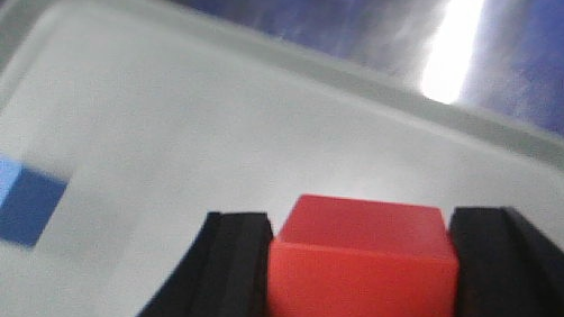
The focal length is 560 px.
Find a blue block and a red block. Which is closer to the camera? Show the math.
Blue block: pixel (28, 204), depth: about 28.6 cm
Red block: pixel (362, 290), depth: about 9.8 cm
Depths: 9.8 < 28.6
Closer: red block
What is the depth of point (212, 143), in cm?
30.3
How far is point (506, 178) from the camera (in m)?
0.274
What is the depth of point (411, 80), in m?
0.299
